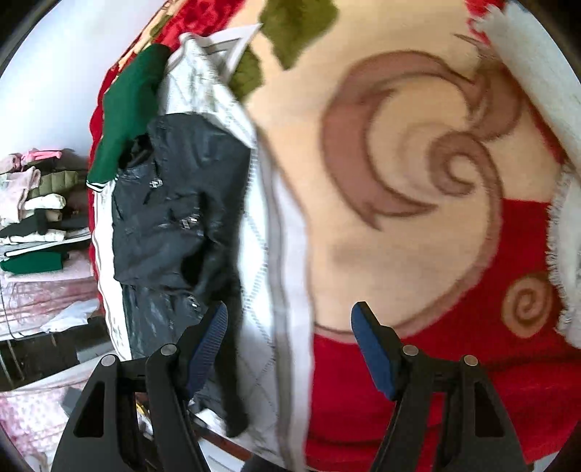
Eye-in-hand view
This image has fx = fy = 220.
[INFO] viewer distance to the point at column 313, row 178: 20.4 centimeters.
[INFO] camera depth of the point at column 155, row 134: 30.5 centimeters.
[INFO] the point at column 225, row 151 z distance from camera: 23.5 centimeters.
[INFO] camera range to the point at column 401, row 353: 7.2 centimeters.
